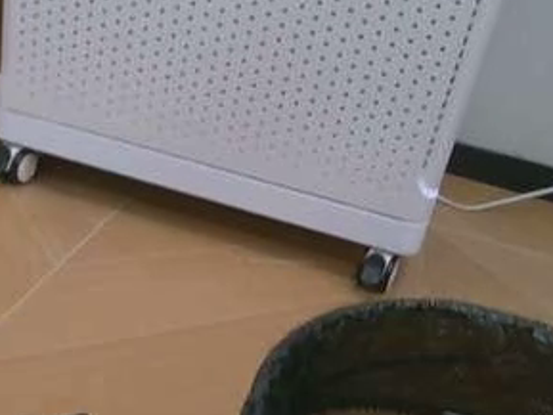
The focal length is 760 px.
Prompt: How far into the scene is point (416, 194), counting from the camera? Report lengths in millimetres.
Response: Approx. 871 mm

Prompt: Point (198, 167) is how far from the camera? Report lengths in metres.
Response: Approx. 0.915 m

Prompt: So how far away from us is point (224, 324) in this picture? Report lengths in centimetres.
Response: Approx. 80.0 cm

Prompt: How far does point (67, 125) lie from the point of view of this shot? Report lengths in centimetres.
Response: Approx. 93.3 cm

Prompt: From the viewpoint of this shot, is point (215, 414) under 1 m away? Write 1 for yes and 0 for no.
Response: 1

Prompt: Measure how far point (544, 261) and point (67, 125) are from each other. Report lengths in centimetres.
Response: Approx. 69.7 cm

